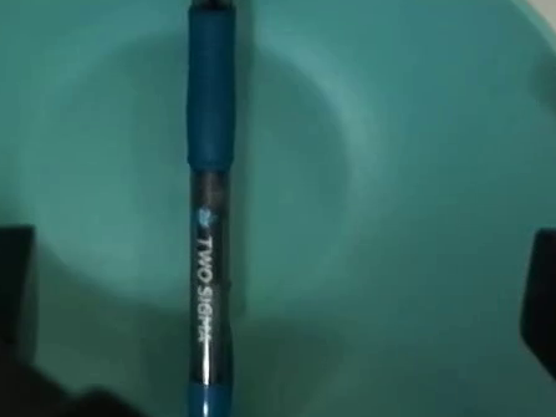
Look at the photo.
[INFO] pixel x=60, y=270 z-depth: 24.8 centimetres
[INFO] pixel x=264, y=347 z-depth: 26.8 centimetres
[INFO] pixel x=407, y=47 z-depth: 22.1 centimetres
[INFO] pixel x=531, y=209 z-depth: 22.1 centimetres
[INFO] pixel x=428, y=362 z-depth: 25.0 centimetres
